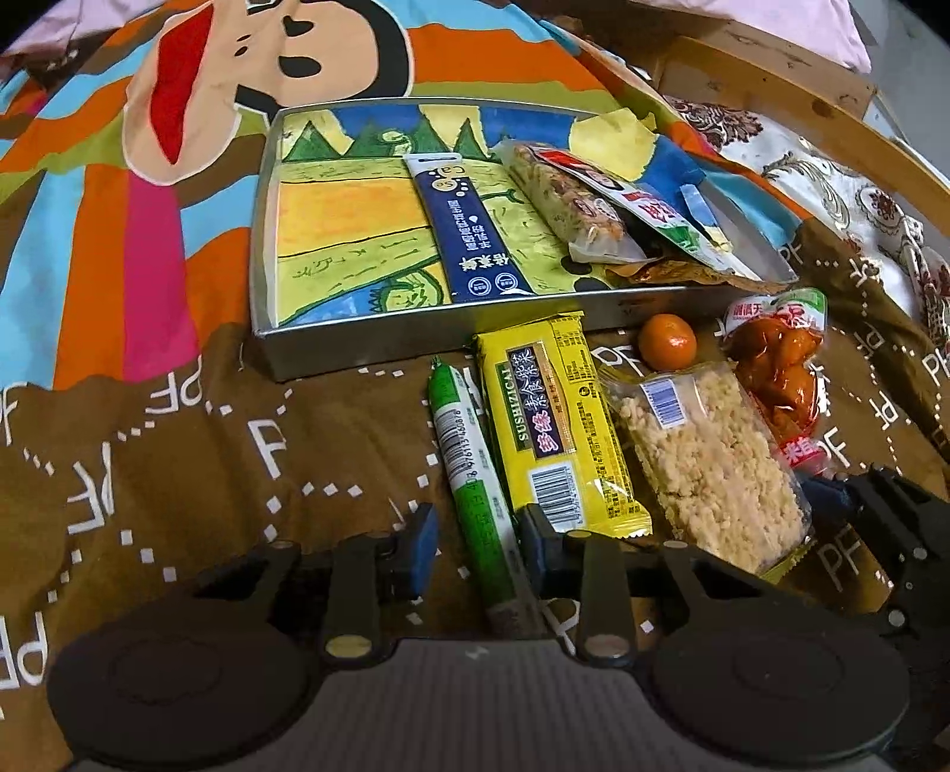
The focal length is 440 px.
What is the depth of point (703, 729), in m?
0.038
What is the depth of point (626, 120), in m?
0.354
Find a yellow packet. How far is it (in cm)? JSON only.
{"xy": [562, 459], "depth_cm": 16.7}
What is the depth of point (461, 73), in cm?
35.2
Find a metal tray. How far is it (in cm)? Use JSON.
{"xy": [334, 344], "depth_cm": 17.8}
